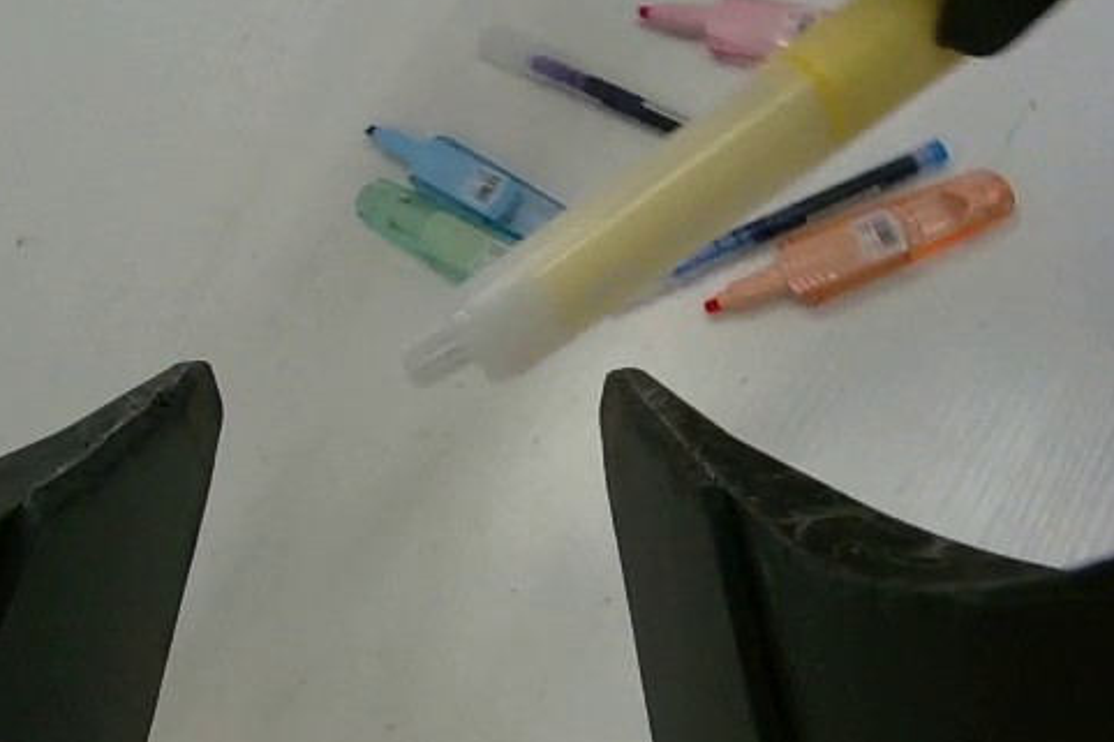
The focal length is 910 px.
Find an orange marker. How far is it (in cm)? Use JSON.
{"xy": [874, 241], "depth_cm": 33.3}
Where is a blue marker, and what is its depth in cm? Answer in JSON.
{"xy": [447, 172], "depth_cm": 38.9}
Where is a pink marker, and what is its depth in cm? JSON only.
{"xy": [740, 28], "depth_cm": 37.4}
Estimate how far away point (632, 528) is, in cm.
12.5
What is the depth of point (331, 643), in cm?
35.5
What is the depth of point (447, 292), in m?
0.385
